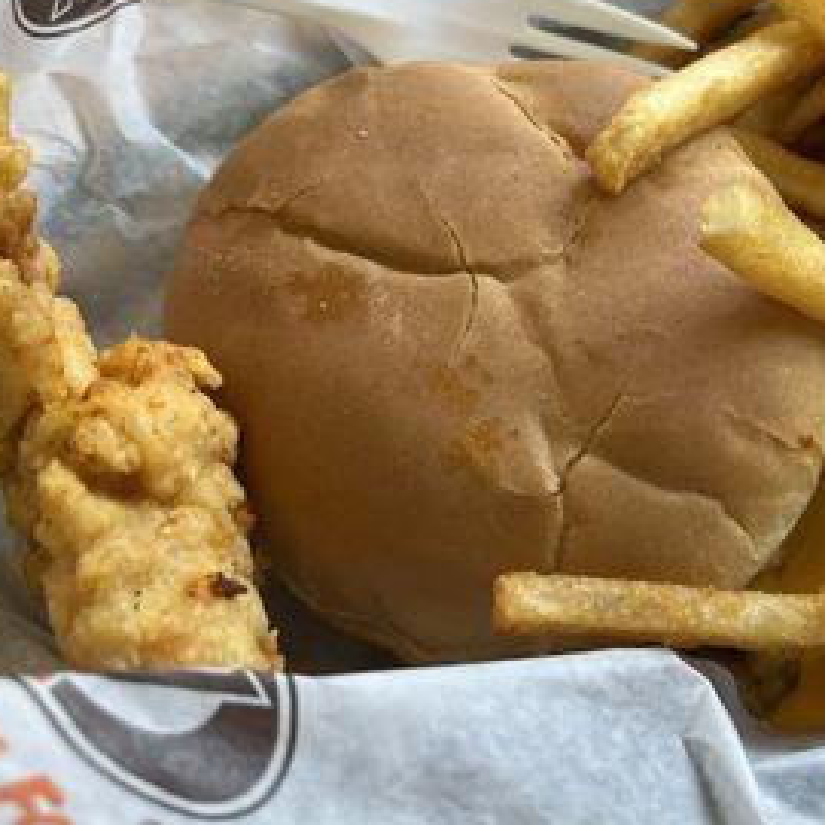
Prompt: To pick up the hamburger bun at (488, 354), how wide is it across, in centimeters? Round it. Reply in plain English.
Response: Maybe 11 centimetres.

Prompt: Say the depth of the hamburger bun at (488, 354). Answer in centimeters. Round it. Reply in plain English.
Response: The camera is 41 centimetres from the hamburger bun at (488, 354).

